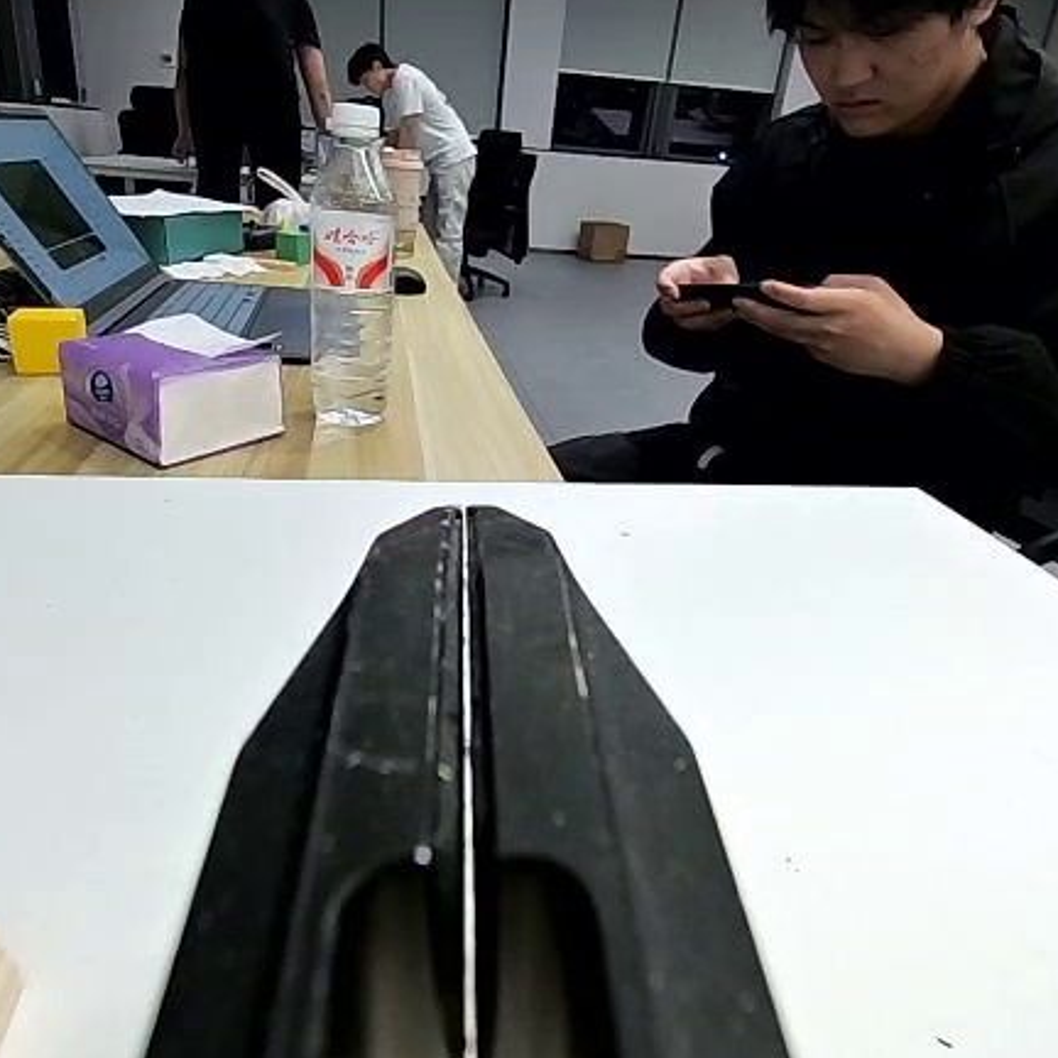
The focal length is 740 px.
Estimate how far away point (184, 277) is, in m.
1.07
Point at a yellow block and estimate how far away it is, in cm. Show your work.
Position in the image: (37, 331)
Edges: (47, 309), (47, 373)
Span in pixels = 373 - 309 = 64 px
Physical span ~ 5.3 cm
Depth = focal length * physical span / span in pixels = 740 * 5.3 / 64 = 61.3 cm
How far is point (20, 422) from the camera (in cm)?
53.9
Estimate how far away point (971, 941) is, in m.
0.22
